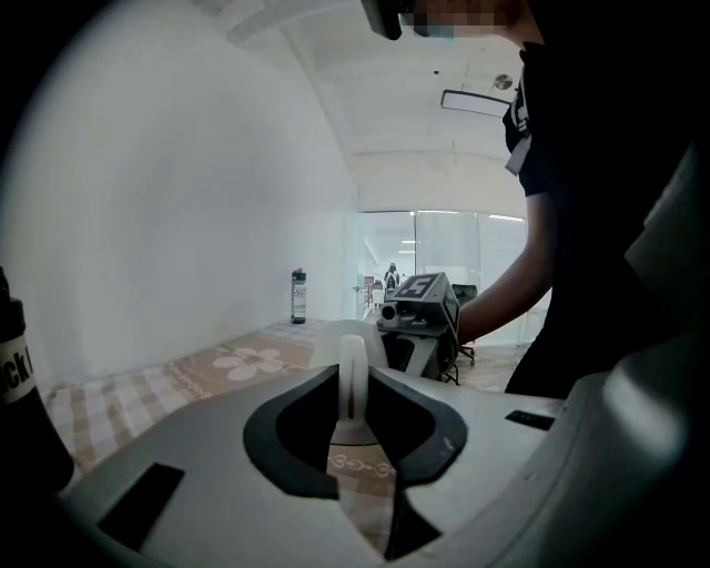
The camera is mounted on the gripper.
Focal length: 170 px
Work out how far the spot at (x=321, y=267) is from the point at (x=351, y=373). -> They're about 112 cm apart.
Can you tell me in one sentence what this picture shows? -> A wide-angle view past a gripper's jaws shows a table with a checked cloth and bottles on it, with a person in dark clothes standing beside it holding another device in a white room.
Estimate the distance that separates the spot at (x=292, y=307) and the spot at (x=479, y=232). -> It comes to 321 cm.
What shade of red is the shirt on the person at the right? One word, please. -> Black
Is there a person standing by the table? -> Yes, someone in dark clothes is standing on the right.
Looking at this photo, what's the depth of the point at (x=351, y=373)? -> That's 9 cm.
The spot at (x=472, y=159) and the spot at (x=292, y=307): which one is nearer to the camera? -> It looks like the spot at (x=292, y=307) is nearer.
